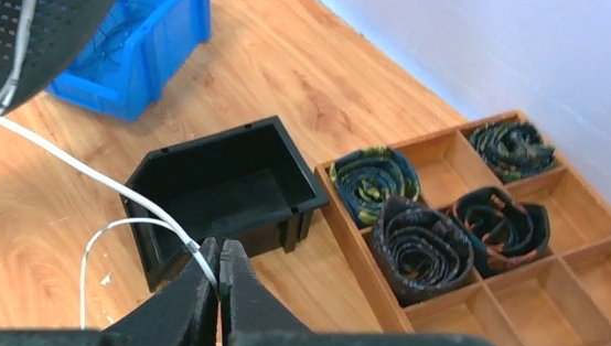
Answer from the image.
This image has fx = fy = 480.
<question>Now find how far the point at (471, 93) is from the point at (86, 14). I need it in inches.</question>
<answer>Around 22.0 in, point to point.</answer>
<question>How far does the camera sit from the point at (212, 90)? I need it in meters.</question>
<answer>Around 0.628 m.</answer>
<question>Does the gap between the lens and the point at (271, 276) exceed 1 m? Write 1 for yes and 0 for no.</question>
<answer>0</answer>
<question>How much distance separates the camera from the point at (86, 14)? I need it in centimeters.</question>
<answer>That's 15.6 cm.</answer>
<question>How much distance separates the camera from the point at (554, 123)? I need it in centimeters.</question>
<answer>56.6 cm.</answer>
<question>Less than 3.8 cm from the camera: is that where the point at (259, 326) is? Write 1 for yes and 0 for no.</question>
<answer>0</answer>
